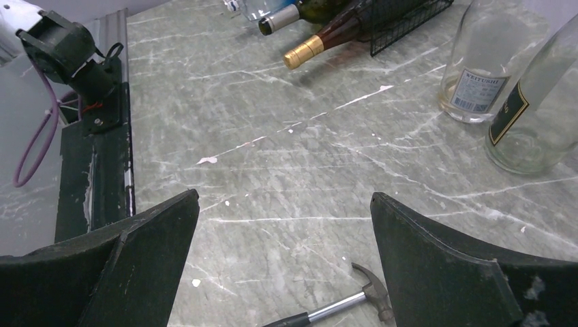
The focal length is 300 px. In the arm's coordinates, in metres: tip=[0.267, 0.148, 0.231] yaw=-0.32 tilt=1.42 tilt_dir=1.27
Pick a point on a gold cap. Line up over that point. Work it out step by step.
Gold cap: pixel (309, 48)
Spot straight below the gripper: (322, 279)
Error right in the picture: about 0.003 m
Error up in the picture: about 0.334 m
Picture right, in the arm's axes = (cos(yaw), sin(yaw)) = (cos(-0.32), sin(-0.32)) = (0.949, -0.315)
Picture up, in the arm's axes = (-sin(yaw), cos(yaw)) = (0.315, 0.949)
Move = error right * picture right + error up * picture up = 0.003 * (0.949, -0.315) + 0.334 * (0.315, 0.949) = (0.108, 0.316) m
Target = tip + move = (0.267, 0.148) + (0.108, 0.316) = (0.375, 0.464) m
Length of the move = sqrt(0.108^2 + 0.316^2) = 0.334 m
Lined up before the move (within 0.02 m)? 0.334 >= 0.02, so no
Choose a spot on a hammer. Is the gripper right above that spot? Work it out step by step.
Hammer: pixel (374, 292)
Spot straight below the gripper: (322, 279)
Error right in the picture: about 0.056 m
Error up in the picture: about -0.018 m
Picture right, in the arm's axes = (cos(yaw), sin(yaw)) = (cos(-0.32), sin(-0.32)) = (0.949, -0.315)
Picture up, in the arm's axes = (-sin(yaw), cos(yaw)) = (0.315, 0.949)
Move = error right * picture right + error up * picture up = 0.056 * (0.949, -0.315) + (-0.018) * (0.315, 0.949) = (0.047, -0.035) m
Target = tip + move = (0.267, 0.148) + (0.047, -0.035) = (0.314, 0.113) m
Length of the move = sqrt(0.047^2 + (-0.035)^2) = 0.059 m
Lined up (within 0.02 m)? 0.059 >= 0.02, so no
